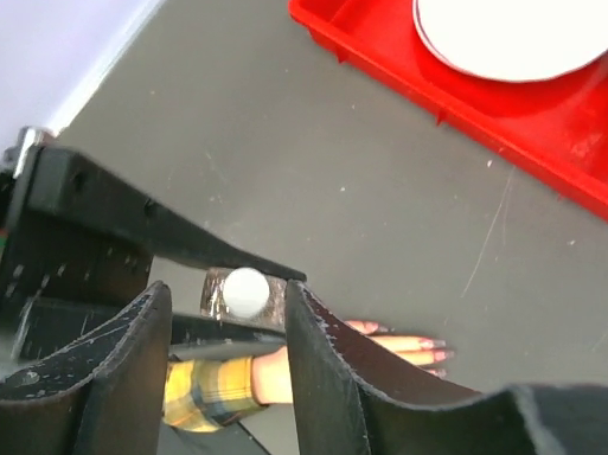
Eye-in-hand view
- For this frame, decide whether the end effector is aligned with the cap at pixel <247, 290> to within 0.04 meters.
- Yes.
